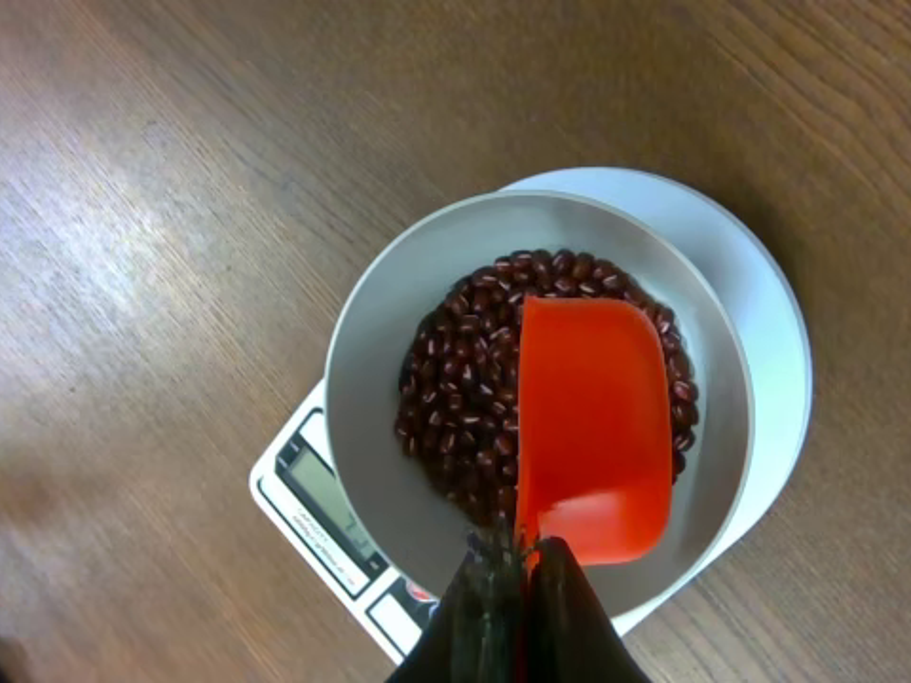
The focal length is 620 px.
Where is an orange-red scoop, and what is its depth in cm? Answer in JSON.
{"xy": [593, 370], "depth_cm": 10.9}
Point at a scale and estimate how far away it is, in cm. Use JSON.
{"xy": [293, 480], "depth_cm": 26.6}
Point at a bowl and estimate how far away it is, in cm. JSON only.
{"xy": [500, 224], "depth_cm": 18.3}
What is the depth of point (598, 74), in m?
0.241
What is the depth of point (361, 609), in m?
0.263
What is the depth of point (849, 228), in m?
0.222
